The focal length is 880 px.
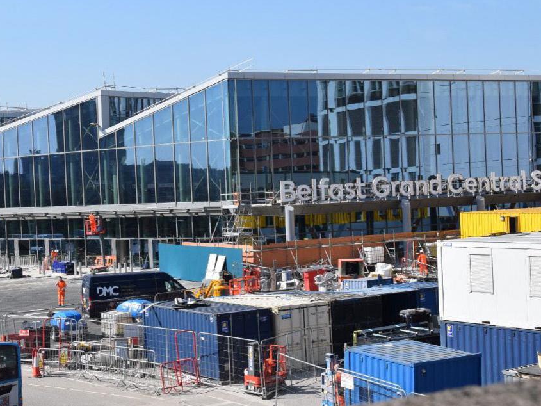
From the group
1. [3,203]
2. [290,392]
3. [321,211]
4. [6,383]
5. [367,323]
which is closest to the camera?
[6,383]

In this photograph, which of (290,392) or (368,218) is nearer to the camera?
(290,392)

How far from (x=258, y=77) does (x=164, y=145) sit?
7680mm

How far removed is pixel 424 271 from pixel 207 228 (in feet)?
45.7

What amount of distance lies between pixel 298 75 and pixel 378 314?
1077 inches

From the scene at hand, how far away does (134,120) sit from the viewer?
56.5 meters

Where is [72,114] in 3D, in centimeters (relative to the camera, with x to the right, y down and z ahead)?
(-1360, -610, 5978)

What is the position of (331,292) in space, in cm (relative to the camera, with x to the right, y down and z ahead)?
(207, 302, 3001)

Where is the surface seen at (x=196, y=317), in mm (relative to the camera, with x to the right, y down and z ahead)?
(-2071, 3220, 24697)

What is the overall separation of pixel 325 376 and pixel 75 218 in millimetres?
43756

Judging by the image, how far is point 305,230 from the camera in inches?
2091

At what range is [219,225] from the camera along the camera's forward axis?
53161 millimetres

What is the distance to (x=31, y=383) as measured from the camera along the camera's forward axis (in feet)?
84.1

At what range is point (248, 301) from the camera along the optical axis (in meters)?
27.1

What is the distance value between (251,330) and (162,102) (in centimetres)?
3248

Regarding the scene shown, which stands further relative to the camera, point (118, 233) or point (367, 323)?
point (118, 233)

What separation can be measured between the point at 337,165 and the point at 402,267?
9.29 meters

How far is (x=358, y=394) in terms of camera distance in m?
19.0

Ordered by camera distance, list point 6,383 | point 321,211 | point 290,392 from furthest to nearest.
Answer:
1. point 321,211
2. point 290,392
3. point 6,383

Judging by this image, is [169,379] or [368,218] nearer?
[169,379]

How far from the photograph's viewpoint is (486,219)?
1796 inches

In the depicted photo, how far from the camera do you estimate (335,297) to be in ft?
90.3

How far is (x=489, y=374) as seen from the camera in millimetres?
21687
